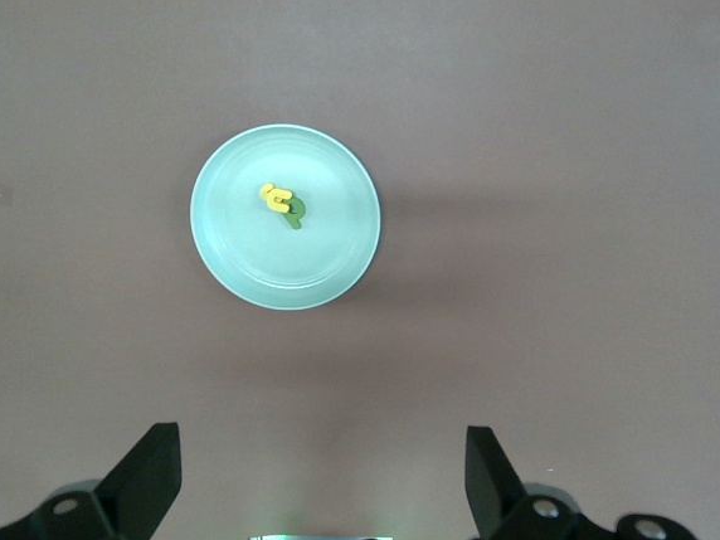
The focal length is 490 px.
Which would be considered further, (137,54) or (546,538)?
(137,54)

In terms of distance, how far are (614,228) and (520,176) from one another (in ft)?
0.39

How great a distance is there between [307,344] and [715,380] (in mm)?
475

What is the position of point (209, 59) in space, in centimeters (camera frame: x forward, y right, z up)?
(48.5, -15.2, 21.2)

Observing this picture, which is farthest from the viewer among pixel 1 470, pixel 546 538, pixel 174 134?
pixel 1 470

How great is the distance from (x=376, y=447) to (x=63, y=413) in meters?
0.39

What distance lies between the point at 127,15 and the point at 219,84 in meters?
0.11

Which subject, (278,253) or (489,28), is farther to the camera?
(278,253)

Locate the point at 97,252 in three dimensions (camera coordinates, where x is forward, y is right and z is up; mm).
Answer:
(548, -297, 20)

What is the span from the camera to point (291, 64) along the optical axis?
486 mm

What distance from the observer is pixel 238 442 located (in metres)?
0.60

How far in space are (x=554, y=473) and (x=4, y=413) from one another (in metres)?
0.69

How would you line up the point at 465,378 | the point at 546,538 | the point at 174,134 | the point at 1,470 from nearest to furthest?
the point at 546,538 < the point at 174,134 < the point at 465,378 < the point at 1,470

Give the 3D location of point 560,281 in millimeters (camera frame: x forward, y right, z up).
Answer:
(536, 221, -12)

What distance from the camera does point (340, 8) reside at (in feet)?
1.54

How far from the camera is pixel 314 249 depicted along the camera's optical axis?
0.54m

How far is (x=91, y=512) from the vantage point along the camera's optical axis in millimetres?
106

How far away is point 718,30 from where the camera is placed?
0.47 metres

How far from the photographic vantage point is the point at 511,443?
59.1 cm

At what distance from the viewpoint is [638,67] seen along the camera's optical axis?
1.571 ft

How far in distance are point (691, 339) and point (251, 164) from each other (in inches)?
20.81

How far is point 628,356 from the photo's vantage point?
557 millimetres
